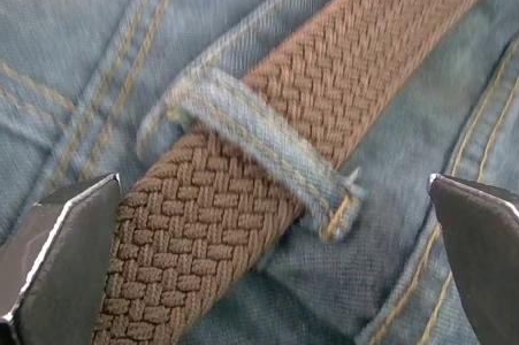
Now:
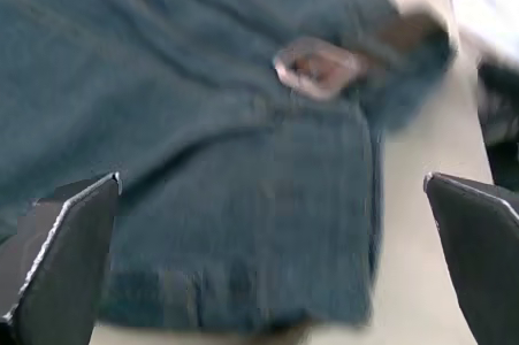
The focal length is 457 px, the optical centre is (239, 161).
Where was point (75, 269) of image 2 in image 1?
on the gripper
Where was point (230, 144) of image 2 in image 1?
hidden
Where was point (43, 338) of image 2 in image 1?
on the gripper
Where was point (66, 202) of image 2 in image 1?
on the gripper
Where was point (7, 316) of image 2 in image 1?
on the gripper
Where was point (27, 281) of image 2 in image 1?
on the gripper
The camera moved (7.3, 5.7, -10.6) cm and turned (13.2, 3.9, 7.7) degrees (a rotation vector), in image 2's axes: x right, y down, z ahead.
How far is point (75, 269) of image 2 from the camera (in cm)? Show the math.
Same point in image 1: it moves with the camera, so can't triangulate
Depth by eye ≈ 7.4 cm
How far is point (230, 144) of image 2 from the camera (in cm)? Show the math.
Same point in image 1: hidden, so can't triangulate
Depth by eye ≈ 22.5 cm
